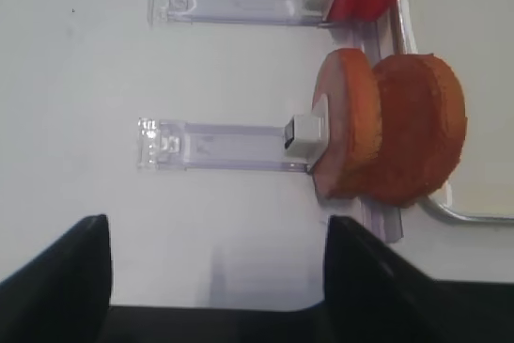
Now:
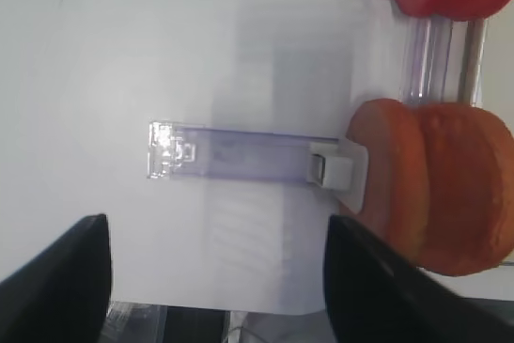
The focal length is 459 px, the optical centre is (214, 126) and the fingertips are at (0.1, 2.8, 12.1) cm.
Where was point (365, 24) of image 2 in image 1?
[311, 45]
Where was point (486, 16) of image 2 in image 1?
[395, 0]
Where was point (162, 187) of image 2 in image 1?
[152, 180]
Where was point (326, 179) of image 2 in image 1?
[296, 133]
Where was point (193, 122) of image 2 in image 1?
[175, 119]
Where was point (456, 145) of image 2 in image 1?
[399, 81]
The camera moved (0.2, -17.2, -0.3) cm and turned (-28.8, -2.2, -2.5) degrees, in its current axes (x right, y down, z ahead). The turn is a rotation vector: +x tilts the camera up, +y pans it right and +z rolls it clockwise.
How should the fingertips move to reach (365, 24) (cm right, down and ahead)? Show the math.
Same point in image 1: (311, 45)
Lens distortion: small
Corrected for the turn = (311, 45) rotated by (28.8, 2.2, 2.5) degrees = (368, -239)
Shift in y = -239 - 24 = -263 px
Pixels from centre = -239 - 126 = -365 px
Depth = (focal length · move down - pixels from centre · move ahead) / shift = (459 · (-17.2) - (-365) · (-0.3)) / (-263) = (-7894.8 - 109.5) / (-263) = -8004.3 / (-263) = 30.4 cm
Right of the camera = (x - centre x) · depth / focal length = (365 - 214) · 30.4 / 459 = 10.0 cm
Down from the camera = (y - centre y) · depth / focal length = (24 - 126) · 30.4 / 459 = -6.8 cm
From the fingertips = (right, down, depth) - fingertips = (10.0, -6.8, 30.4) - (0.1, 2.8, 12.1) = (9.9, -9.6, 18.3) cm
Between the fingers? no
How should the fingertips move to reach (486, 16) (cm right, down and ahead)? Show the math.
Same point in image 1: (395, 0)
Lens distortion: small
Corrected for the turn = (395, 0) rotated by (28.8, 2.2, 2.5) degrees = (496, -313)
Shift in y = -313 - 16 = -329 px
Pixels from centre = -313 - 126 = -439 px
Depth = (focal length · move down - pixels from centre · move ahead) / shift = (459 · (-17.2) - (-439) · (-0.3)) / (-329) = (-7894.8 - 131.7) / (-329) = -8026.5 / (-329) = 24.4 cm
Right of the camera ≈ 14.3 cm
Down from the camera ≈ -5.8 cm
From the fingertips = (right, down, depth) - fingertips = (14.3, -5.8, 24.4) - (0.1, 2.8, 12.1) = (14.2, -8.6, 12.3) cm
Between the fingers? no
